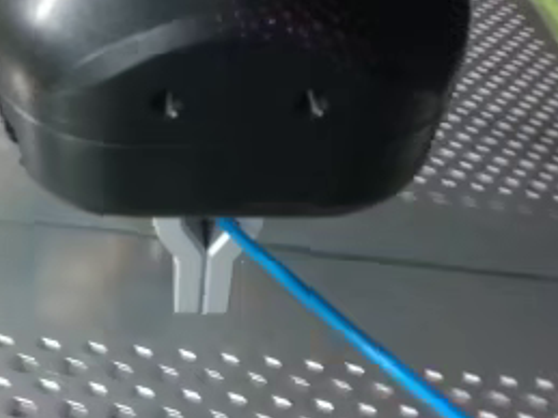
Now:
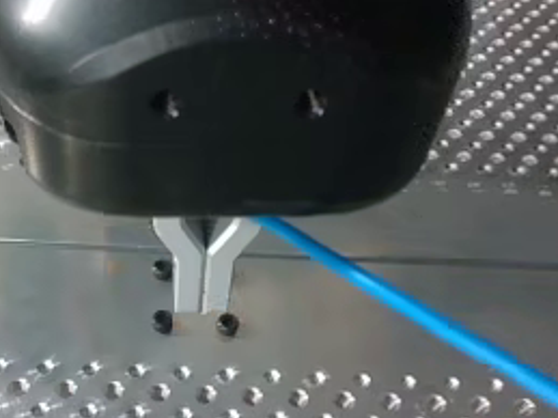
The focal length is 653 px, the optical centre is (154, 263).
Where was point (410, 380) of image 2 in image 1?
[50, 342]
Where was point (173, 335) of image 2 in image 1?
out of view
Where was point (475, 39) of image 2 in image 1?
hidden
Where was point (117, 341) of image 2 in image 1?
out of view
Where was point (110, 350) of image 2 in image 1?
out of view
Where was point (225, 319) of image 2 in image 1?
out of view
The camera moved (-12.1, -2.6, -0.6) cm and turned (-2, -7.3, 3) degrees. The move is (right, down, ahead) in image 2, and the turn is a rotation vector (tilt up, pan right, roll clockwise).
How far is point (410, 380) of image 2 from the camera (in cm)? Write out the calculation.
Same point in image 1: (50, 342)
Lens distortion: small
Without the rotation = (50, 342) rotated by (2, 7.3, -3) degrees = (138, 321)
Shift in x = 138 - 410 = -272 px
Pixels from centre = 138 - 154 = -16 px
Depth = (focal length * move right - pixels from centre * move ahead) / shift = (653 * (-12.1) - (-16) * (-0.6)) / (-272) = (-7901.3 - 9.6) / (-272) = -7910.9 / (-272) = 29.1 cm
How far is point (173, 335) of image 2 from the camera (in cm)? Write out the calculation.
Same point in image 1: out of view, so can't triangulate
Estimated depth: about 29.9 cm
